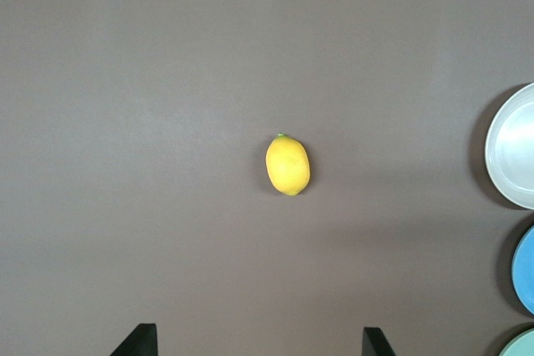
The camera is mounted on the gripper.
<question>need to line the fingers up with the lemon, which way, left or right?
1) right 2) left</question>
<answer>1</answer>
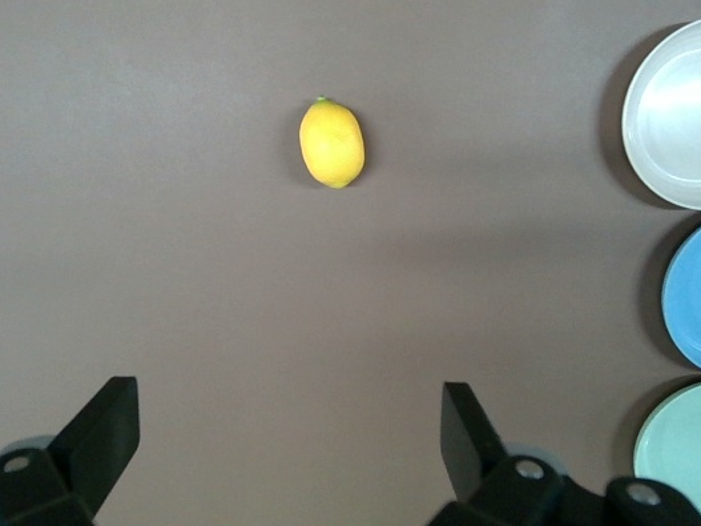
<question>need to line the fingers up with the lemon, which way, left or right?
1) right 2) left</question>
<answer>1</answer>
